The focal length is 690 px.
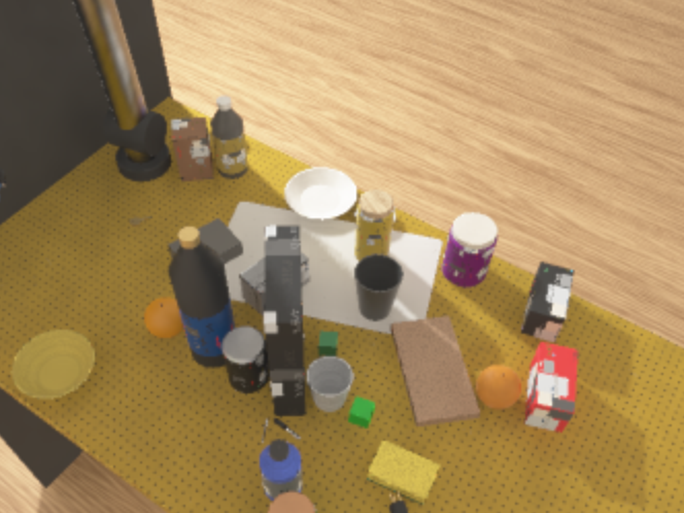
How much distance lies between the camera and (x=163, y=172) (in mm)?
1550

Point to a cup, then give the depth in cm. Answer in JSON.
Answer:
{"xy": [330, 382], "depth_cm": 120.9}

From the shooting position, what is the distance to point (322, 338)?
4.080ft

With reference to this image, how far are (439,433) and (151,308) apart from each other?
0.56m

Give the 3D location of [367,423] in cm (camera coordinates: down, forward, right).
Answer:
(28.3, 114.7, 4.4)

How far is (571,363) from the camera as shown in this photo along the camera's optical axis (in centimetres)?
117.6

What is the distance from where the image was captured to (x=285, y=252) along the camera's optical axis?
1.04 metres

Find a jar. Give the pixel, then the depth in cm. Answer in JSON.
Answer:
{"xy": [373, 223], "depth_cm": 129.8}

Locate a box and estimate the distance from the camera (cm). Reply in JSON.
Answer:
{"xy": [433, 371], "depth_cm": 121.8}

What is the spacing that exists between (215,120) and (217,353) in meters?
0.52

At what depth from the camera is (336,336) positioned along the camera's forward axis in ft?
4.09

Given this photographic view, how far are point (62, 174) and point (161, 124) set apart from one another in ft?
0.84

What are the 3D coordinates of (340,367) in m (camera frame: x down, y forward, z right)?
(0.192, 1.175, -0.001)

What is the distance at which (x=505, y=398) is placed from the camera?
3.773 ft

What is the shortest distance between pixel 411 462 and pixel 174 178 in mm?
839

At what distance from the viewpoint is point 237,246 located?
1.39 m

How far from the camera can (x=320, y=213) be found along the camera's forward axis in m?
1.49
